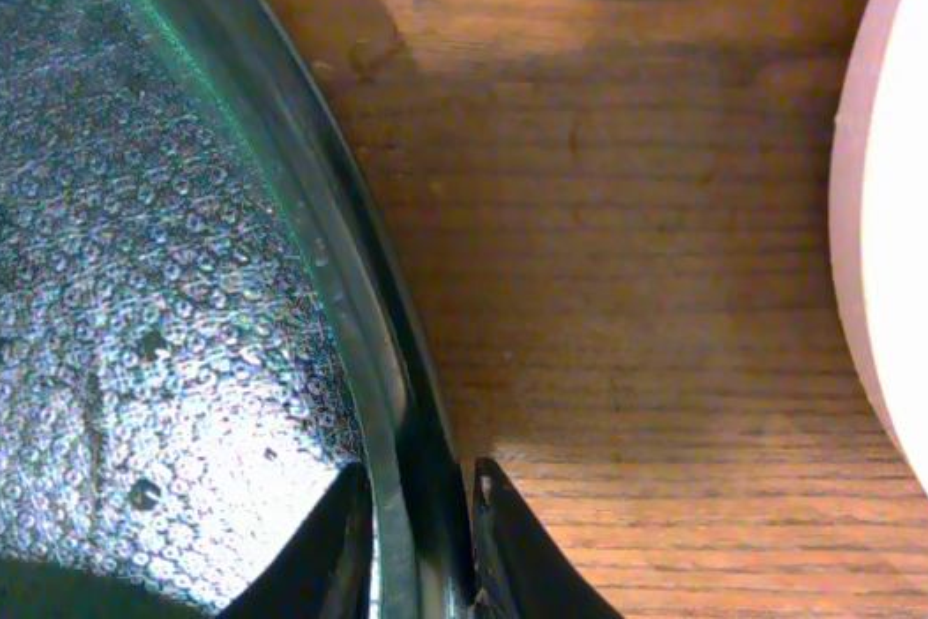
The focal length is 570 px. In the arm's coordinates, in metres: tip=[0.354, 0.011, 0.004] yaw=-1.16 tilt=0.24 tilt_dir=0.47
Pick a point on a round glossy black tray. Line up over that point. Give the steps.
Round glossy black tray: at (62, 249)
Going straight down, the gripper lands at: (406, 509)
Gap right in the picture ~ -0.059 m
Gap up in the picture ~ 0.042 m
Picture right, in the arm's axes = (cos(yaw), sin(yaw)) = (cos(-1.16), sin(-1.16)) = (0.399, -0.917)
Picture up, in the arm's axes = (-sin(yaw), cos(yaw)) = (0.917, 0.399)
Move = gap right * picture right + gap up * picture up = -0.059 * (0.399, -0.917) + 0.042 * (0.917, 0.399) = (0.015, 0.071) m
New position = tip + move = (0.354, 0.011) + (0.015, 0.071) = (0.369, 0.082) m
Distance to move = sqrt(0.015**2 + 0.071**2) = 0.073 m
Lined up already (within 0.02 m)? 0.073 >= 0.02, so no
